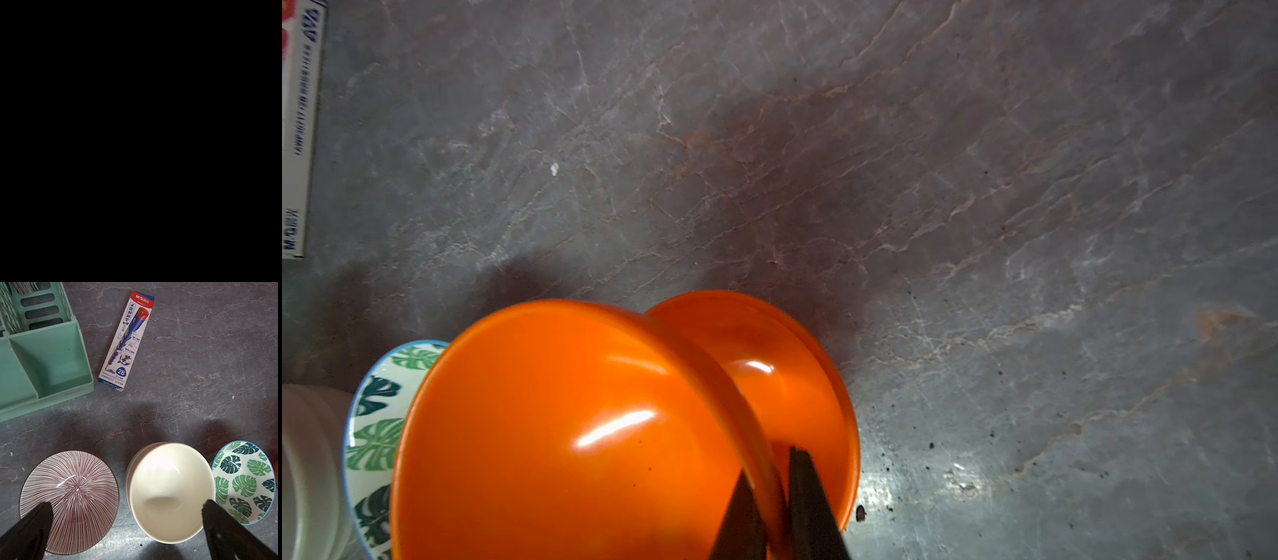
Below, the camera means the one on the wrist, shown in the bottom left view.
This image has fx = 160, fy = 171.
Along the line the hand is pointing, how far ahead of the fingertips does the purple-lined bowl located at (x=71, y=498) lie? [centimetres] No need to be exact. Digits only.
9
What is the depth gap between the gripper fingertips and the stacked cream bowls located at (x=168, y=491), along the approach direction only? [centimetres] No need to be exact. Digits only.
11
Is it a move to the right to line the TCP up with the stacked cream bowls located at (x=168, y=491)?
Yes.
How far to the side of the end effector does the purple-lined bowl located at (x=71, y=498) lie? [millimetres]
79 to the left
